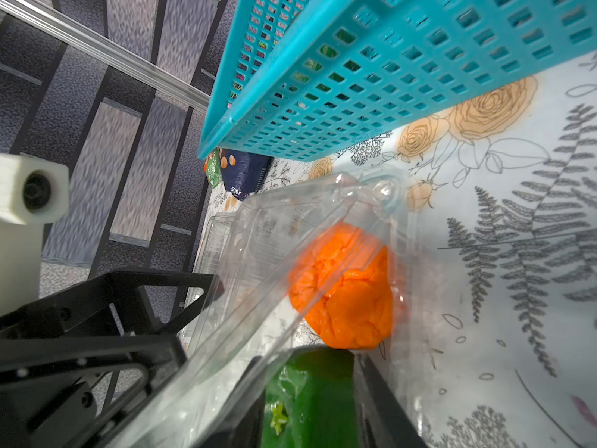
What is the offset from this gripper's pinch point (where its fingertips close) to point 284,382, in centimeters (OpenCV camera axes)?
(-1.0, 1.3, 1.4)

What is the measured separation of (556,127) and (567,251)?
5.1cm

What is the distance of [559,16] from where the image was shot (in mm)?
83

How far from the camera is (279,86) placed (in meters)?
0.129

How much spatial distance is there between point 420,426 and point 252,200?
12.44 inches

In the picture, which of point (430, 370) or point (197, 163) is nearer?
point (430, 370)

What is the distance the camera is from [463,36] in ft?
0.306

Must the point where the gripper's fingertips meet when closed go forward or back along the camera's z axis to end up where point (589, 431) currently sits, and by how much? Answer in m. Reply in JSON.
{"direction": "back", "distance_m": 0.017}

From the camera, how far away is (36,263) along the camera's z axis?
0.452 ft

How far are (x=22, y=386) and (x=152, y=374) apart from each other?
0.040 metres

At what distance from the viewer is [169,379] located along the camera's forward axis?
0.104m

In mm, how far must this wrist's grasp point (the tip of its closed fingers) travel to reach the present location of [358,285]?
43

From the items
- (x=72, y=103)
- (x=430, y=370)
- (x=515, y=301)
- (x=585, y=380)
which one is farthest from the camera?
(x=72, y=103)

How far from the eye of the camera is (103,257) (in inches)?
22.84

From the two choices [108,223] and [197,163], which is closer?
[108,223]

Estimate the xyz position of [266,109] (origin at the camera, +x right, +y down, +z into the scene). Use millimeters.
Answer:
(-19, -65, 153)

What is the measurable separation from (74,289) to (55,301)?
1.5 centimetres

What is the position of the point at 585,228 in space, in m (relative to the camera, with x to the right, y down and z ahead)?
(0.108, 0.001, 0.090)

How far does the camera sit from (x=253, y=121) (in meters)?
0.170

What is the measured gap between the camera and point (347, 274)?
12.4 centimetres

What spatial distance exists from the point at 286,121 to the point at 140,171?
59.5 centimetres

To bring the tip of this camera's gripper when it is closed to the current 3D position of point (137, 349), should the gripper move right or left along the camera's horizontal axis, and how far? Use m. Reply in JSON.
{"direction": "left", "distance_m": 0.068}

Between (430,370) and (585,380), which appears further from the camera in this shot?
(430,370)

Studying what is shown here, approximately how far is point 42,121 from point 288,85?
67.3cm

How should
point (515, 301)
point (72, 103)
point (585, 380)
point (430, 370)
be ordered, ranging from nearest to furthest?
point (585, 380), point (515, 301), point (430, 370), point (72, 103)

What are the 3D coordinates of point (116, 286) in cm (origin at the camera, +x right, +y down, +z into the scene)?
(-12.8, 4.1, 18.2)

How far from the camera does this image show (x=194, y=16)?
0.517 metres
